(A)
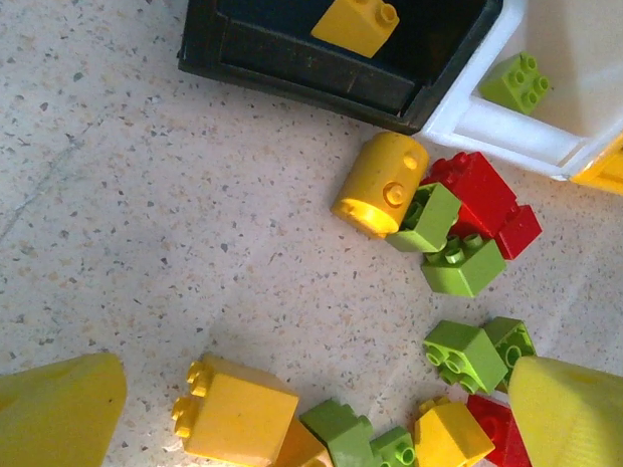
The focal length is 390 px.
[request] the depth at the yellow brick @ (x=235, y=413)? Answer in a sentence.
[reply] It's roughly 6.1 inches from the lens.
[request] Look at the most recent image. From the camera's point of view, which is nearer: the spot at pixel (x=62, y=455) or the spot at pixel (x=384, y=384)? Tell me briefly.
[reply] the spot at pixel (x=62, y=455)
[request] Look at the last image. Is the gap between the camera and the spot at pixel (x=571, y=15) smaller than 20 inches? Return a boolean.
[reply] true
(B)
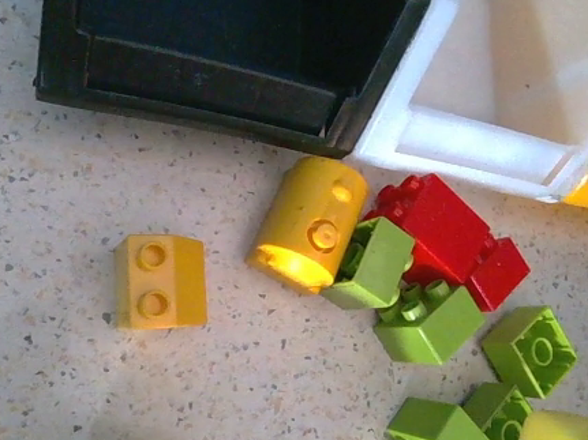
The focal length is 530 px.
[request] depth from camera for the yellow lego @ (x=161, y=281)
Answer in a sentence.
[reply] The depth is 6.9 inches.
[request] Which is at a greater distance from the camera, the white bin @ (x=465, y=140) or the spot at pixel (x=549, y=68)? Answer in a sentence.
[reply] The spot at pixel (x=549, y=68), it's more distant.
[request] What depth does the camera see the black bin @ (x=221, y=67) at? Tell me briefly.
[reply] 7.2 inches or so.
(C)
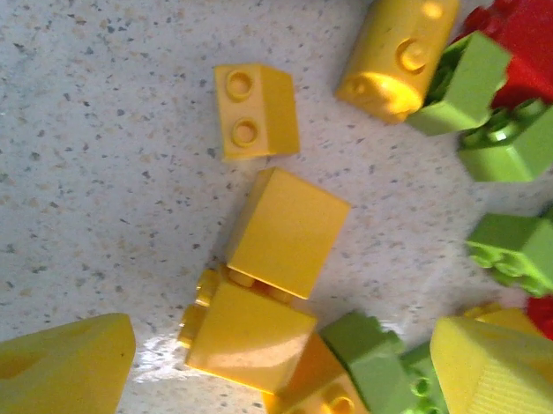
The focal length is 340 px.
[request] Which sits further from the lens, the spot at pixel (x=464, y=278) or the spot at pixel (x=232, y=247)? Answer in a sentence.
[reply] The spot at pixel (x=464, y=278) is more distant.
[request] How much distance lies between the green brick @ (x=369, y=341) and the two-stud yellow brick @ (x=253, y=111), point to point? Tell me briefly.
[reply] 4.0 inches
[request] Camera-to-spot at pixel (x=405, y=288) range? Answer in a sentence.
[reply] That's 6.5 inches.
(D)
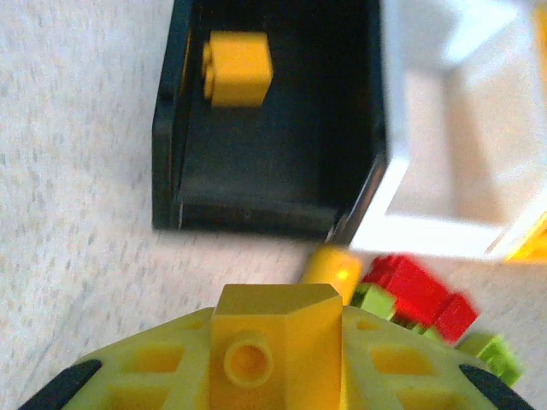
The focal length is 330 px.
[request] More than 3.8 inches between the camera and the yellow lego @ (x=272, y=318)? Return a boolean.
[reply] false
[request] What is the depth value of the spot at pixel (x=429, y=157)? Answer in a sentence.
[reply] It's roughly 11.0 inches from the lens.
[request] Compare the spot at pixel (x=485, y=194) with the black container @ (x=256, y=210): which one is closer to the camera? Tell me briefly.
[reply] The black container @ (x=256, y=210), it seems.
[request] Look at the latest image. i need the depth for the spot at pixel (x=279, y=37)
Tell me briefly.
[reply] Depth: 10.5 inches.
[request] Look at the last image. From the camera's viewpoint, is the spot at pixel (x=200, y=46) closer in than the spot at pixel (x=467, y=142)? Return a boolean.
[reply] true
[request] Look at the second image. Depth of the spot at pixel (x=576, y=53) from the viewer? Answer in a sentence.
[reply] I'd say 10.5 inches.
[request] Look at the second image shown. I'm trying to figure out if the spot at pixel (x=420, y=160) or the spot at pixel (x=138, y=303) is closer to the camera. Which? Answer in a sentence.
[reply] That would be the spot at pixel (x=138, y=303).
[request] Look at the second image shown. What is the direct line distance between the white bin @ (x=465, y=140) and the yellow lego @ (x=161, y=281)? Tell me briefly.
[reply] Best guess: 5.6 inches.
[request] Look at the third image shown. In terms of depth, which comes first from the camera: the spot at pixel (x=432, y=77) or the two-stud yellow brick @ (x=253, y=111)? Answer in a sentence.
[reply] The two-stud yellow brick @ (x=253, y=111) is closer.
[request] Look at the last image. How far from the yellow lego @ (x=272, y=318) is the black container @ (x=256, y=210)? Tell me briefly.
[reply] approx 4.9 inches
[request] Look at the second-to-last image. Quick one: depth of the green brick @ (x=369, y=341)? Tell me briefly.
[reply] Close to 5.4 inches.
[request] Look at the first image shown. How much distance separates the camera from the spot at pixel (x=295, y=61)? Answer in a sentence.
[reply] I'd say 6.5 inches.
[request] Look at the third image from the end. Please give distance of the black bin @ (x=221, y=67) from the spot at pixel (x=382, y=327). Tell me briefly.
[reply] About 5.1 inches, straight-line.
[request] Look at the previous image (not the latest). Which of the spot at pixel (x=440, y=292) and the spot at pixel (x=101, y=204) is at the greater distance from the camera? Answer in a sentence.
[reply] My answer is the spot at pixel (x=440, y=292).
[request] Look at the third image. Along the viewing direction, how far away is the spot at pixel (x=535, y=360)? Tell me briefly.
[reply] Around 2.7 inches.
